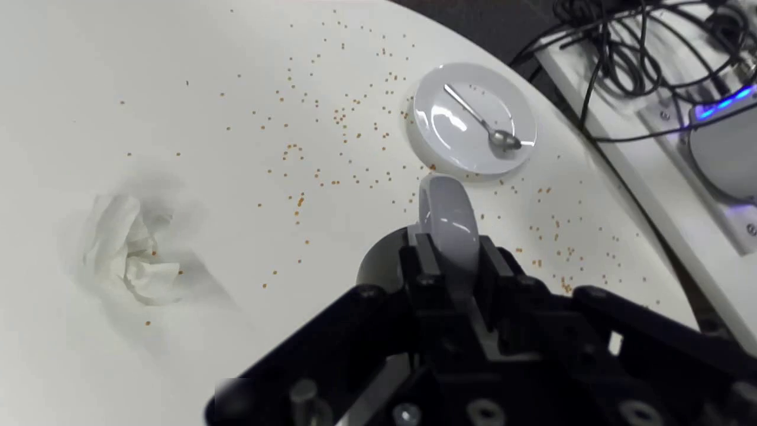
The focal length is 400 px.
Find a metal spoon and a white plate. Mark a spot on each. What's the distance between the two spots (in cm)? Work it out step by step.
Metal spoon: at (471, 110), depth ≈ 59.9 cm
White plate: at (437, 148), depth ≈ 55.2 cm
Difference across the image ≈ 8.6 cm
Depth difference = 59.9 − 55.2 = 4.7 cm
Total distance = √(difference across the image² + depth difference²) = √(8.6² + 4.7²) = 9.8 cm
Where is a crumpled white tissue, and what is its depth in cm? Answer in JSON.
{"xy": [126, 255], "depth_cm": 41.6}
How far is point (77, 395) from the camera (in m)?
0.388
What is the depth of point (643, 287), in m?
0.553
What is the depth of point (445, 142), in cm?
56.8
